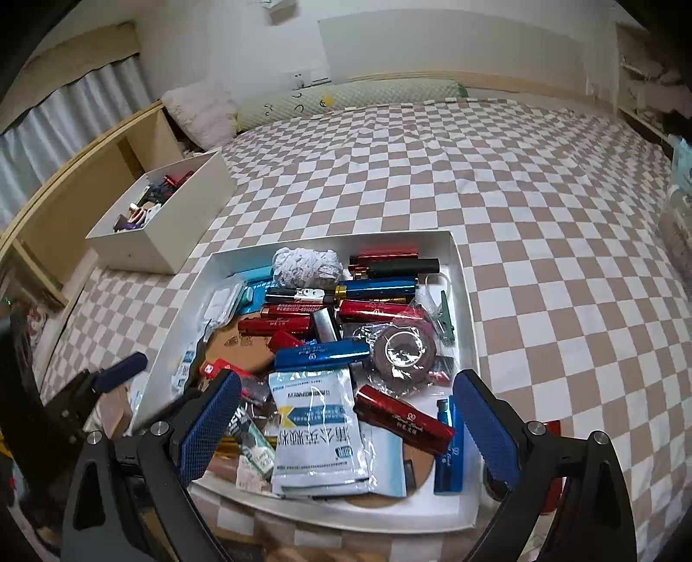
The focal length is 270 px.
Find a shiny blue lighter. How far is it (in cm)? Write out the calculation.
Location: (335, 354)
Opposite edges: (320, 343), (323, 369)
Size in the image = √((323 - 320)² + (369 - 343)²) = 26 px
Physical size ≈ 2.1 cm
Distance = focal length × physical size / size in the image = 270 × 2.1 / 26 = 21.8 cm
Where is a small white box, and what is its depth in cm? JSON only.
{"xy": [159, 247], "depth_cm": 36.2}
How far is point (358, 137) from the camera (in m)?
0.58
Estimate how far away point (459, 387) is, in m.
0.11
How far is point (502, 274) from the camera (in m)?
0.27
